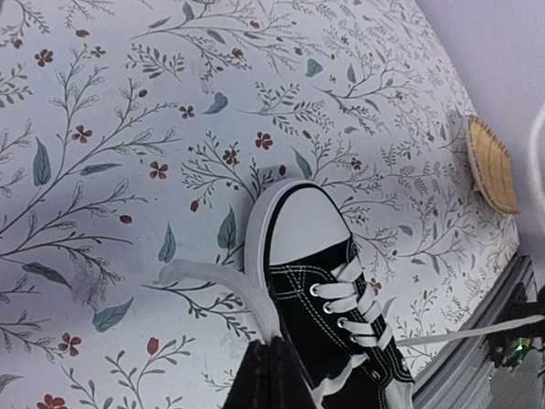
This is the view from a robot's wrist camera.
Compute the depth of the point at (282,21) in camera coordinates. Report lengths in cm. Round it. About 32 centimeters.
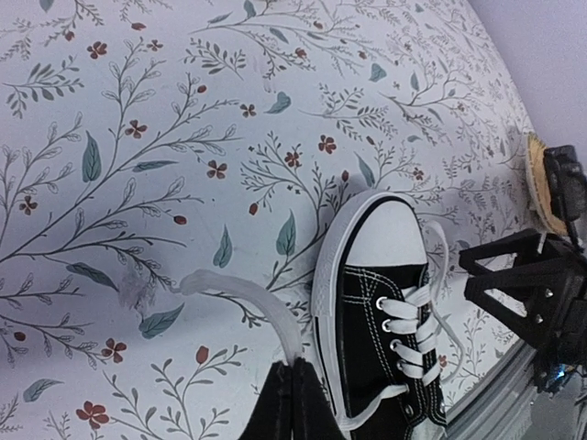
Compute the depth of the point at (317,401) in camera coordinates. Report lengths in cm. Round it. About 7 centimeters.
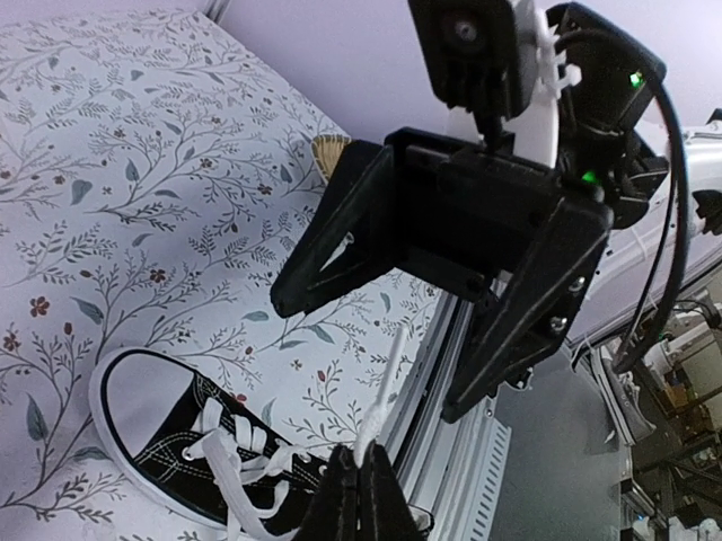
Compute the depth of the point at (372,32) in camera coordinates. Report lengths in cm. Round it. About 58 centimeters.
